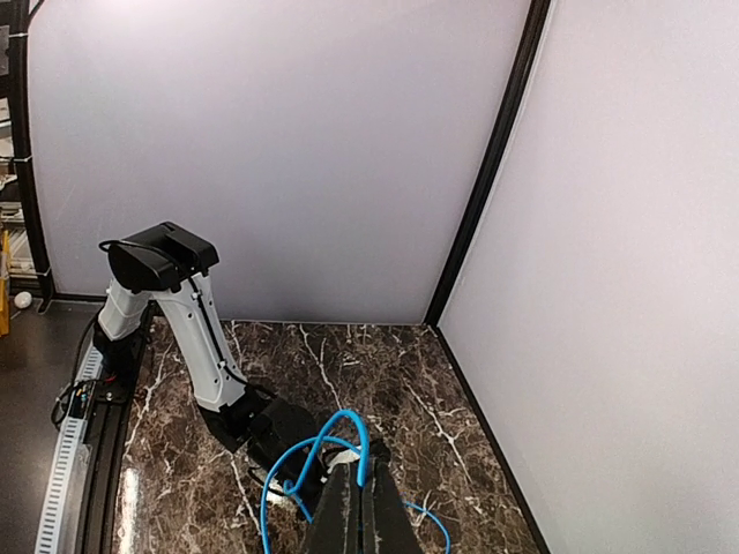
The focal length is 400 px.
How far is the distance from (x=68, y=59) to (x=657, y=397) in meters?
1.133

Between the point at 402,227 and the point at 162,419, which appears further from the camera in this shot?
the point at 402,227

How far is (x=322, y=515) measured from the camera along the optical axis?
6.8 centimetres

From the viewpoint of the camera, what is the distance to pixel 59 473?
46.7 cm

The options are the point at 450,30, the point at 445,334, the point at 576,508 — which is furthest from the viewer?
the point at 445,334

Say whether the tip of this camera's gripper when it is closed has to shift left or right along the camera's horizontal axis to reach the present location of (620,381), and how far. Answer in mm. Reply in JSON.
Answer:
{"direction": "right", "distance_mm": 397}

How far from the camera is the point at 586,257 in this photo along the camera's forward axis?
0.590m

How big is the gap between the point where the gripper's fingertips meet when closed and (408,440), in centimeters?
68.3

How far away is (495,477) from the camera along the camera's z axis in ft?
2.205

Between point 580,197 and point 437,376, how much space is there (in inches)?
19.80

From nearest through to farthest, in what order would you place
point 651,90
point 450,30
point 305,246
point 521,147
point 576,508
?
1. point 651,90
2. point 576,508
3. point 450,30
4. point 521,147
5. point 305,246

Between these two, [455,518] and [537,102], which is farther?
[537,102]

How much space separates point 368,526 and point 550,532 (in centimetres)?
74.6

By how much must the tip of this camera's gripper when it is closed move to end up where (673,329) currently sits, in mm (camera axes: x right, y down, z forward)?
(427, 18, 323)

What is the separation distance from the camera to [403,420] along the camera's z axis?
758mm

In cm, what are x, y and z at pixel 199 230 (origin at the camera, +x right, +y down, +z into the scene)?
(-34.2, -10.3, 80.1)

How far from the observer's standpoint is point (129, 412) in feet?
2.015

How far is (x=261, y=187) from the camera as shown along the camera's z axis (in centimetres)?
78.2

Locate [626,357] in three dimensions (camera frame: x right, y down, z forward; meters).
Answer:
(0.401, 0.118, 0.492)

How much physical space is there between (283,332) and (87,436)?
0.488 metres

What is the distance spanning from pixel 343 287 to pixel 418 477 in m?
0.488

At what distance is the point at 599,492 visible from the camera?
0.492 metres

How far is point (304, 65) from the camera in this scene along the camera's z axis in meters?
0.660

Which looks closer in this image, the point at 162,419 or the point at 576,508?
the point at 576,508

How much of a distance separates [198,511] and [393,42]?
0.885 meters

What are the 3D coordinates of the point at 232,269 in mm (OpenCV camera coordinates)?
(-287, -20, 874)

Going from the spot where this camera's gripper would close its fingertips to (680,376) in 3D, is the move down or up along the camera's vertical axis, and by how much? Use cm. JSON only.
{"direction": "down", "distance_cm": 8.0}
